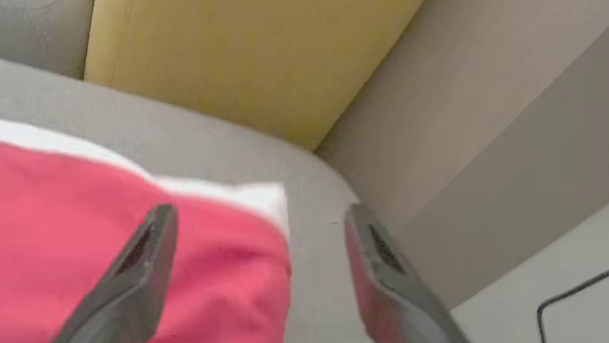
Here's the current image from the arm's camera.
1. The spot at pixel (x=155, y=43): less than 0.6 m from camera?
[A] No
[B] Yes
[B] Yes
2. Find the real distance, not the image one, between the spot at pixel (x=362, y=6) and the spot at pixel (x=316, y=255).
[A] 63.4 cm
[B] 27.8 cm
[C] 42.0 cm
[B] 27.8 cm
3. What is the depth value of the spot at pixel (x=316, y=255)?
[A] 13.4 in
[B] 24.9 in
[A] 13.4 in
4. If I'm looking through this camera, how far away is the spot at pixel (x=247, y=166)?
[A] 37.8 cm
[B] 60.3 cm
[A] 37.8 cm
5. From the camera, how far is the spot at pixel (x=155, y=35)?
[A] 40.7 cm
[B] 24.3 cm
[A] 40.7 cm
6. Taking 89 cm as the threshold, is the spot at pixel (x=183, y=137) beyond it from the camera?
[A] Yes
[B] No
[B] No
